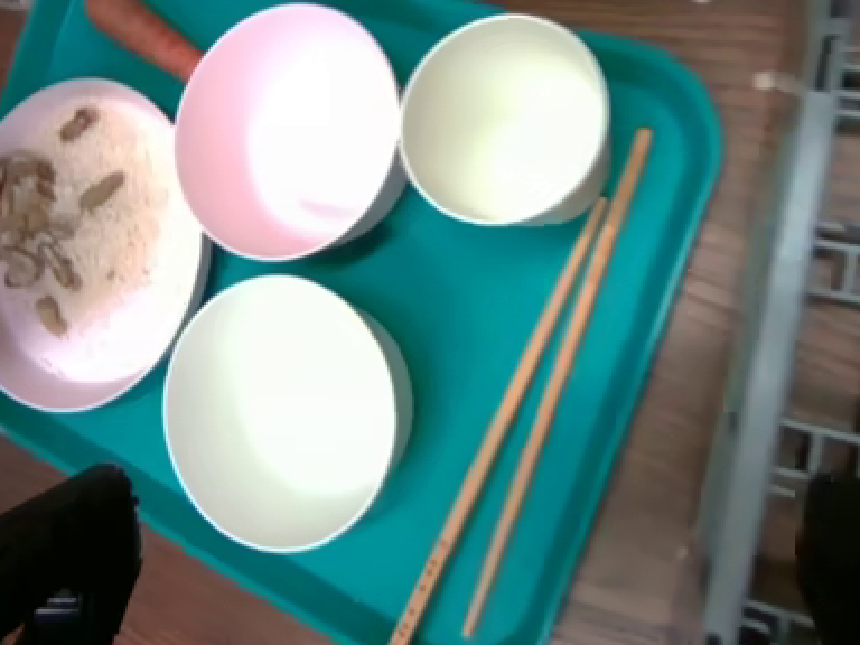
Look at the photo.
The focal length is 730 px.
**Robot, how far forward along the approach axis is the teal tray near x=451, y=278 from your fingertips? Use a full sentence.**
The gripper's remaining advance to be level with the teal tray is 23.6 cm.

**How far should you strafe to line up with the teal tray? Use a full sentence.**
Centering the tool tip on the teal tray calls for a sideways translation of 0.9 cm to the left.

